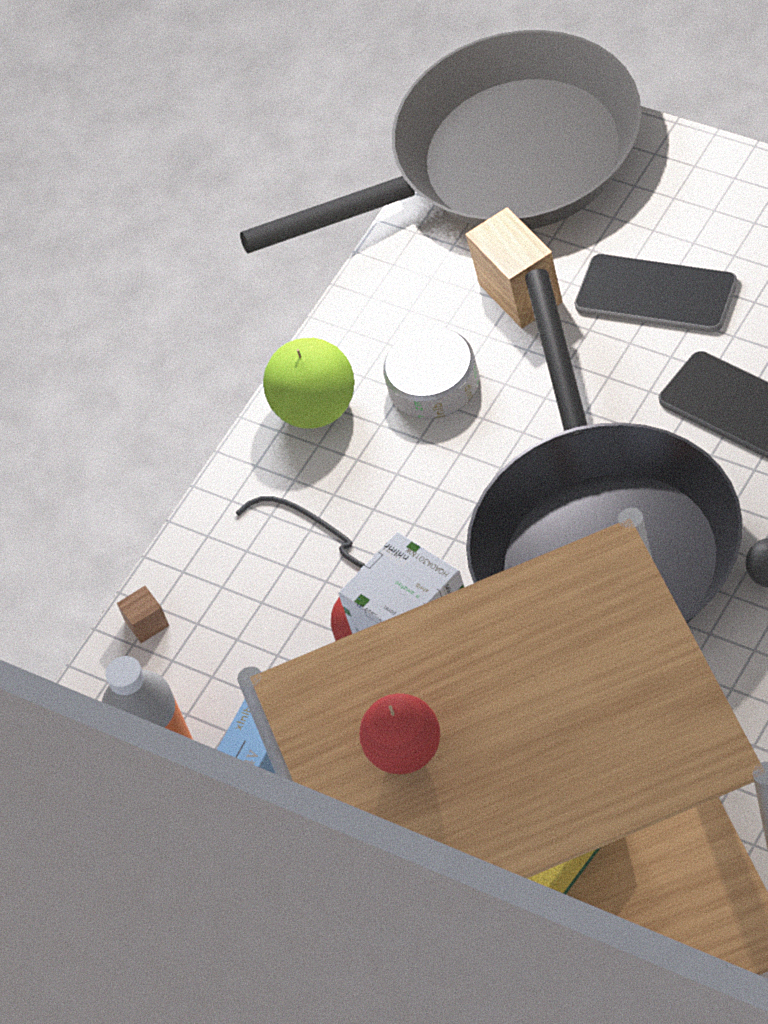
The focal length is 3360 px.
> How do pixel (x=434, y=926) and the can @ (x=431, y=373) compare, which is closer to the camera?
pixel (x=434, y=926)
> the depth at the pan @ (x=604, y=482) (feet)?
9.8
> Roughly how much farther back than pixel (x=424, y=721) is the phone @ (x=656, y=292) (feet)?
2.0
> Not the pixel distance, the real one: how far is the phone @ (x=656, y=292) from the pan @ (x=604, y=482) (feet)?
0.7
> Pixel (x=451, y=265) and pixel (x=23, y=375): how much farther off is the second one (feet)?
3.6
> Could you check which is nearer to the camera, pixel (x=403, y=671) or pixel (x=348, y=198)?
pixel (x=403, y=671)
